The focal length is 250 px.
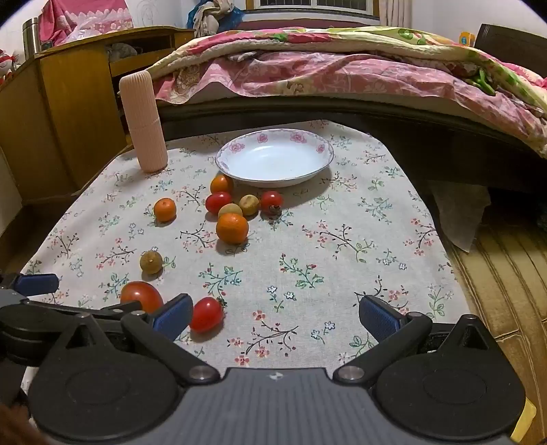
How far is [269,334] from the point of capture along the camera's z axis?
0.211 m

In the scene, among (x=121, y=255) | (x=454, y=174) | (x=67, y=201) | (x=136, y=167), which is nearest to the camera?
(x=121, y=255)

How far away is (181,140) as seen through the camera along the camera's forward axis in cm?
50.0

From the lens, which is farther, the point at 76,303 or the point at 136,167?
the point at 136,167

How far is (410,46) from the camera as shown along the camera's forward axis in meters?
0.417

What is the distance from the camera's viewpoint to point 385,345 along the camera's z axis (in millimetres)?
65

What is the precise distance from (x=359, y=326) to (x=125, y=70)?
1.185 meters

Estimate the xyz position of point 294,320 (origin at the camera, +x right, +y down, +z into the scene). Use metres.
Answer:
(0.015, 0.074, 0.218)

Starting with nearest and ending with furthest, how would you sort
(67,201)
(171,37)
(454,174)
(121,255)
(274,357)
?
(274,357) → (121,255) → (454,174) → (67,201) → (171,37)

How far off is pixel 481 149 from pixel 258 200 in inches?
24.36

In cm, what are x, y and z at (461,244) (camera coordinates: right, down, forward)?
(54.7, 2.1, 61.3)

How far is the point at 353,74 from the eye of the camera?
0.412 metres

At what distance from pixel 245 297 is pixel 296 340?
6.5cm

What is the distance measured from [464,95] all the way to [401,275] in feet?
1.632

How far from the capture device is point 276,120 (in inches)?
18.97

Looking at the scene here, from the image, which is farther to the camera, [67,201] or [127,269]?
[67,201]

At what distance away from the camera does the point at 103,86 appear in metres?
0.655

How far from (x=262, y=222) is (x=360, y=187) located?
15.6 centimetres

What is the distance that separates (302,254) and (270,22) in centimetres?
266.6

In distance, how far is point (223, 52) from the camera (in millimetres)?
403

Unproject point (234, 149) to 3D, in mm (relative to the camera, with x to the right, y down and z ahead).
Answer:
(-74, -153, 417)

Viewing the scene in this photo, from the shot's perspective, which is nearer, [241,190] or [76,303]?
[76,303]

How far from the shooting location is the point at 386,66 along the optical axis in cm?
41.2
